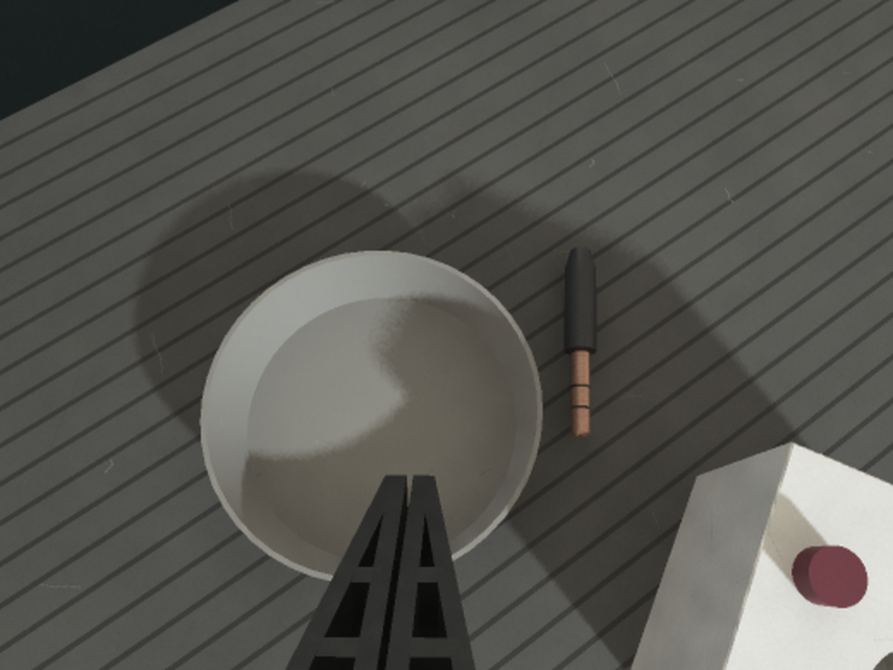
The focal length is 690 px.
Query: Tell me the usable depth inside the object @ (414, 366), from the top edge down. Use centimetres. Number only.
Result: 2.6
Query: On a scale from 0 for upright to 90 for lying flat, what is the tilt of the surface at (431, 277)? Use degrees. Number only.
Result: 9
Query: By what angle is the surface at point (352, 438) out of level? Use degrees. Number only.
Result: 0
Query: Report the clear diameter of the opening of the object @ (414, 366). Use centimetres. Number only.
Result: 10.0
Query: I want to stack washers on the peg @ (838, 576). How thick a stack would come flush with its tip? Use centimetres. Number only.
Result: 0.8
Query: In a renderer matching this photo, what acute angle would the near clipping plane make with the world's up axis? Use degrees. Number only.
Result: 72
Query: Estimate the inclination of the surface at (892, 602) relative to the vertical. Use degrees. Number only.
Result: 90
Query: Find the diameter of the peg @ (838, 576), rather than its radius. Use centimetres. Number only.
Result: 1.3
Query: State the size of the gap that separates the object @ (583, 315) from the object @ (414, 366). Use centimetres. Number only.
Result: 1.5
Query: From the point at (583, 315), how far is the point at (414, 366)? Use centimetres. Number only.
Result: 6.1
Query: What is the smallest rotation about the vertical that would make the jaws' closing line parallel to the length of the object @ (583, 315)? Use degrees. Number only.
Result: 88
